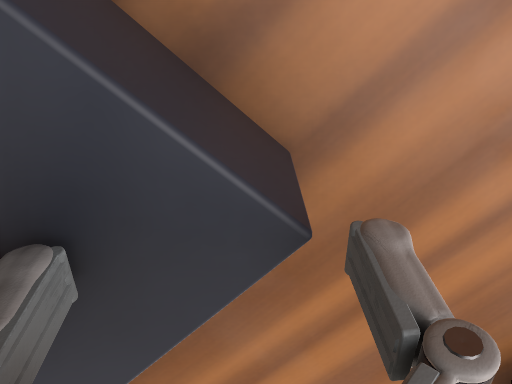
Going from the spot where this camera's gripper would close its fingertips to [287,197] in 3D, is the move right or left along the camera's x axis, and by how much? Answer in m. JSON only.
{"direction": "right", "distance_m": 0.020}

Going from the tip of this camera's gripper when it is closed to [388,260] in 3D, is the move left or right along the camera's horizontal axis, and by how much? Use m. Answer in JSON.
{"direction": "right", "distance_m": 0.040}

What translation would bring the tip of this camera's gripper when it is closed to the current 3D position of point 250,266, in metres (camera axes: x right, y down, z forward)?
(0.011, 0.004, 0.005)

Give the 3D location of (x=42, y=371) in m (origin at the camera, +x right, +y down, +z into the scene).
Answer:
(-0.061, 0.051, 0.140)

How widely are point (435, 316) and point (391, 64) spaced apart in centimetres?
7.7

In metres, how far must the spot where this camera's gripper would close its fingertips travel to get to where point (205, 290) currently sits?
0.014

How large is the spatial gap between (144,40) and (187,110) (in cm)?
2.4

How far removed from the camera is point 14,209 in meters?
0.108

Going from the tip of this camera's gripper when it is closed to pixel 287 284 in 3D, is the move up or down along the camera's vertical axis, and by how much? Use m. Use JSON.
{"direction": "down", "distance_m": 0.021}

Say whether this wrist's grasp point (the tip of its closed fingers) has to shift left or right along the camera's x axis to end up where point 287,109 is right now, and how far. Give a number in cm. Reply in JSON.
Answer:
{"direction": "right", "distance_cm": 2.2}

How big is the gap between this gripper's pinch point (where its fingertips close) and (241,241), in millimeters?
9

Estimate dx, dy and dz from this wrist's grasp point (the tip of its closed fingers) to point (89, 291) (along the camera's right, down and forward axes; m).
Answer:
(-0.030, 0.010, 0.005)

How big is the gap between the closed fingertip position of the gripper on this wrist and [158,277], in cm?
1.5

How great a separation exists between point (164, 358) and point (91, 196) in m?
0.121

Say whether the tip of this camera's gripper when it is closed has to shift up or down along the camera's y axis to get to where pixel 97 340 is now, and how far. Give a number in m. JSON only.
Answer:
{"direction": "down", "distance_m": 0.026}

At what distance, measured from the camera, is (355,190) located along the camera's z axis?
0.165 meters

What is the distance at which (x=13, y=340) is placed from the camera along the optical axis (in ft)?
0.296

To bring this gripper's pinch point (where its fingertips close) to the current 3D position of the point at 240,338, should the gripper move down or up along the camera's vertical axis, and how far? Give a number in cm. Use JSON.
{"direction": "down", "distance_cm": 4.6}

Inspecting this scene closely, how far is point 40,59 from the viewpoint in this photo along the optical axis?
9.0 centimetres

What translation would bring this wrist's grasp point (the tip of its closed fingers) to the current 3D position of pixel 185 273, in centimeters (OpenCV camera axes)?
(-0.5, 0.6, 0.5)
